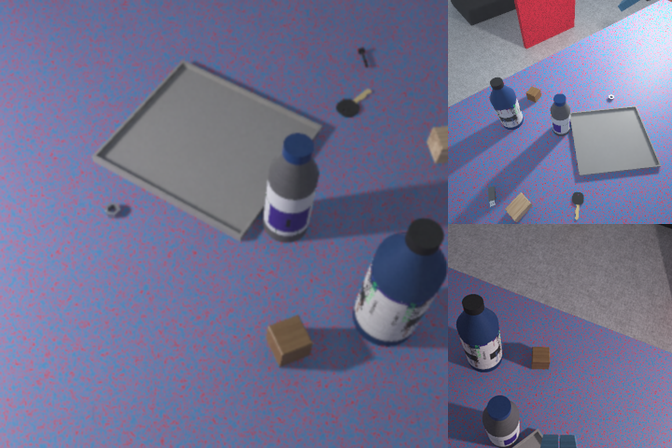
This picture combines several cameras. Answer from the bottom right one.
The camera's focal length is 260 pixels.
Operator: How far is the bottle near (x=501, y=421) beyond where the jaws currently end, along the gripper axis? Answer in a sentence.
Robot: Only counting the approach direction, the bottle near (x=501, y=421) is forward of the fingertip plane by 0.21m.
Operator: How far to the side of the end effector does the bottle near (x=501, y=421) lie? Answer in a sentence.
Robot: Measured left/right from the fingertips, the bottle near (x=501, y=421) sits 0.08m to the left.
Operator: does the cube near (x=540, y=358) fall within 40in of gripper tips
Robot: Yes
